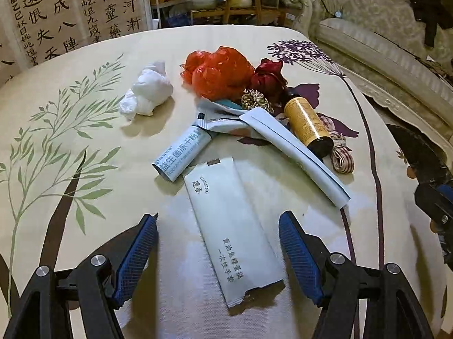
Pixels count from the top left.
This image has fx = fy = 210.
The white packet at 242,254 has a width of 1.3 inches.
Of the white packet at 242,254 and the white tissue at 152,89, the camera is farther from the white tissue.
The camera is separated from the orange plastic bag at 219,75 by 6.5 inches.
